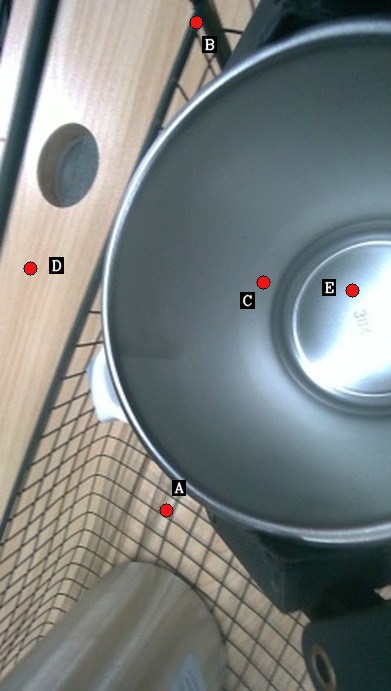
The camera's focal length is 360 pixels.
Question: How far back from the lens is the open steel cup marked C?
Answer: about 10.1 centimetres

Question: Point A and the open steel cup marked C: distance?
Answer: about 15.0 centimetres

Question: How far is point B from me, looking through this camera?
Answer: about 10.0 centimetres

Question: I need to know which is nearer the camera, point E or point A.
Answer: point E

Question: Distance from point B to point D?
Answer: about 17.8 centimetres

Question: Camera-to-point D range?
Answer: about 23.4 centimetres

